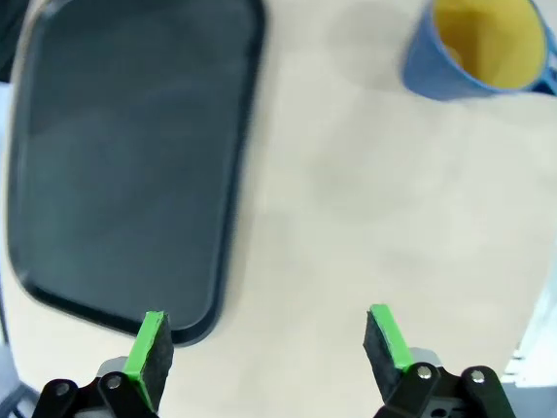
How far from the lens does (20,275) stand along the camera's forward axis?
32.0 cm

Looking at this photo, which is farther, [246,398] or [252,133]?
[246,398]

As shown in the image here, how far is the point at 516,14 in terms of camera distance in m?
0.150

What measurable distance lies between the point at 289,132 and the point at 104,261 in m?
0.210

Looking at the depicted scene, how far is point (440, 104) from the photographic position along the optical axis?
0.853ft

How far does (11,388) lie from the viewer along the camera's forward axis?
144.8 cm

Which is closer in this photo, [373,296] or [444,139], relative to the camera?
[444,139]

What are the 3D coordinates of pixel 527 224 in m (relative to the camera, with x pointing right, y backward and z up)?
(0.227, -0.265, -0.012)

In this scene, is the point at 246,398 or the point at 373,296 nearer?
the point at 373,296

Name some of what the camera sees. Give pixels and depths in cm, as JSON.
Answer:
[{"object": "counter", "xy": [347, 225], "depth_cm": 28.3}]

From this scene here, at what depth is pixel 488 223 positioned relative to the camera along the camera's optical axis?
26.9cm

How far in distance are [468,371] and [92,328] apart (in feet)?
1.181

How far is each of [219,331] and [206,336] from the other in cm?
1.4

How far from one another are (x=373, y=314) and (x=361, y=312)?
0.590ft

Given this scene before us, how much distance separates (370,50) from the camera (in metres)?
0.261

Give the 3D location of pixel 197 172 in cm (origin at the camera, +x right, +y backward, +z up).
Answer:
(-6.7, -28.6, 3.0)

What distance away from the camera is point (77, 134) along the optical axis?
0.294 meters

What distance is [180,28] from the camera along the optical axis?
0.270 metres
